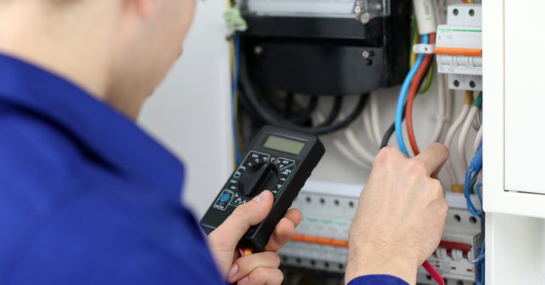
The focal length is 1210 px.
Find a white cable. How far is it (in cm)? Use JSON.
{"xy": [450, 141], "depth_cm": 125.0}
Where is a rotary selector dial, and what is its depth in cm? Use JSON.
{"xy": [258, 179], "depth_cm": 115.3}
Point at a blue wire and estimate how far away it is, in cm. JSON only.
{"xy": [234, 98], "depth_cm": 137.5}
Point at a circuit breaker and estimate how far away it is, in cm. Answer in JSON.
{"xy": [461, 47], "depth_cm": 114.9}
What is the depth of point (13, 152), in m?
0.782
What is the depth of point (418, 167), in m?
1.121
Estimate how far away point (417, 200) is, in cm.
110.2
